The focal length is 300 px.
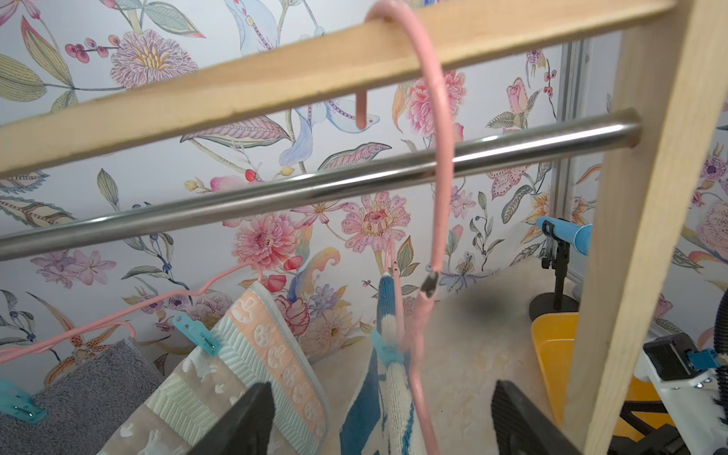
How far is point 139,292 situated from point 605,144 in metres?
0.660

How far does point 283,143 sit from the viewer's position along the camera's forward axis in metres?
0.517

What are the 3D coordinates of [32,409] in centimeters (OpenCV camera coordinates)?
(-37.3, 19.3, 36.1)

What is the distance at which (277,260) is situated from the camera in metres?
0.596

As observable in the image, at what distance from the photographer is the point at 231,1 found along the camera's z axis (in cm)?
42.6

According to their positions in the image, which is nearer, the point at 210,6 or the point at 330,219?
the point at 210,6

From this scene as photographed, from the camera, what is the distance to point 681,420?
0.235 metres

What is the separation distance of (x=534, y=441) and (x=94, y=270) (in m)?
0.643

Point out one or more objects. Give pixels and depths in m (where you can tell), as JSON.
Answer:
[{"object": "rack", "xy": [284, 75], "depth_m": 0.083}, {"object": "pink hanger", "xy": [444, 156]}, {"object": "teal clothespin", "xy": [388, 351]}, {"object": "striped towel", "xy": [247, 377]}, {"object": "grey towel", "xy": [67, 413], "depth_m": 0.394}, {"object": "blue-and-white towel", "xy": [367, 437]}]

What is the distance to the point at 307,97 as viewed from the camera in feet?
0.279

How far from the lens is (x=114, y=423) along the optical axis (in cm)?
42.8

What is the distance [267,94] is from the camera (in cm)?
8.6

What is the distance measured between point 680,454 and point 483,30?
0.367m

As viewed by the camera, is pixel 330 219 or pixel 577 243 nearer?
pixel 577 243

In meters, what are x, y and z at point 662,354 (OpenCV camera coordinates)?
(0.270, 0.107, 0.249)

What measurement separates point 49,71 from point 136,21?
0.121 meters

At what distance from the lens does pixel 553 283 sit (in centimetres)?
72.9

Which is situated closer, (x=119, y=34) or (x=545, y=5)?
(x=545, y=5)
